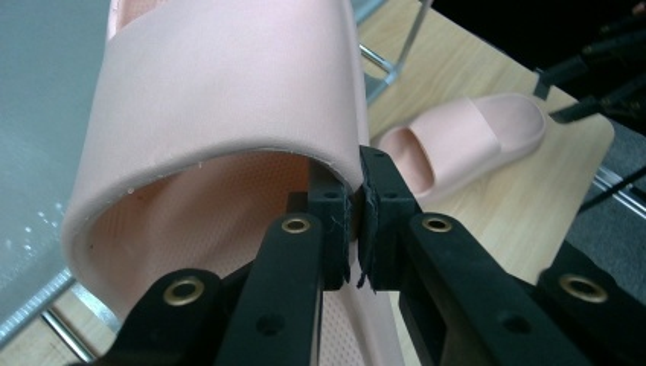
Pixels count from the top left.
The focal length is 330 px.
distance camera the point at (561, 122)
[mm] About 347 millimetres.
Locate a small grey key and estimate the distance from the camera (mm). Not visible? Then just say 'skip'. skip
Can you see the held slipper? True or false? True.
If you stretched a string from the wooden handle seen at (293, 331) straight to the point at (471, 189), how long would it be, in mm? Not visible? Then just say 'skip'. skip
